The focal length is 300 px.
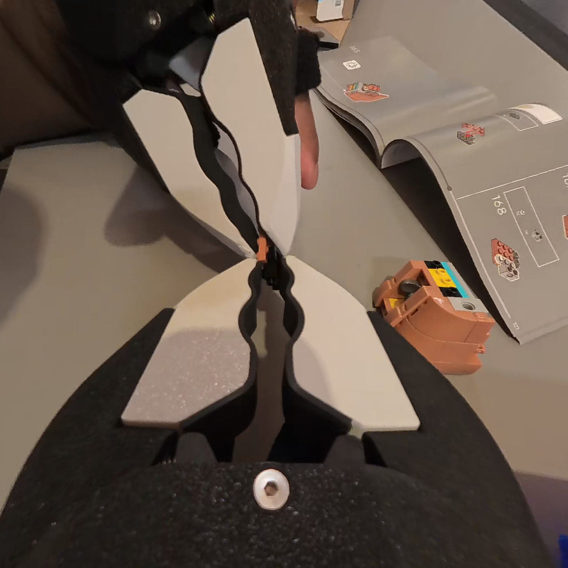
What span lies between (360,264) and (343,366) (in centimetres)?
14.9

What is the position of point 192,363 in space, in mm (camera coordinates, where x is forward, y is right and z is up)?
(76, -24, -20)

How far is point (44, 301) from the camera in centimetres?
19.9

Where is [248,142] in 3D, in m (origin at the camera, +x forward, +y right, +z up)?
(0.123, -0.015, 0.058)

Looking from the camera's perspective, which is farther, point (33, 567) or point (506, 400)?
point (506, 400)

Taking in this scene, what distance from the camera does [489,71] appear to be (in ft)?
1.10

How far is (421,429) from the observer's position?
6.6 cm

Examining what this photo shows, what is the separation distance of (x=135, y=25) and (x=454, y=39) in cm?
41.3

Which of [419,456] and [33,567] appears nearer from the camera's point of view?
[33,567]

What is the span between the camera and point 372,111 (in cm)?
27.4

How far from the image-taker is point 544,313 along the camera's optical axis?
0.20m

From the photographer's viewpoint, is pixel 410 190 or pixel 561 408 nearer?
pixel 561 408

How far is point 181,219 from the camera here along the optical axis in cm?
23.4

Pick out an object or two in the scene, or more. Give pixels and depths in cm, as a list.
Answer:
- booklet [476,154]: 21.6 cm
- dark strip [517,10]: 40.0 cm
- grey table [61,232]: 22.6 cm

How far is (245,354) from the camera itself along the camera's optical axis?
80 mm

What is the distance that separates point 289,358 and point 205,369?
0.02 m

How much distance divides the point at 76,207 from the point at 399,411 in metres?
0.28

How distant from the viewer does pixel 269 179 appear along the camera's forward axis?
0.13m
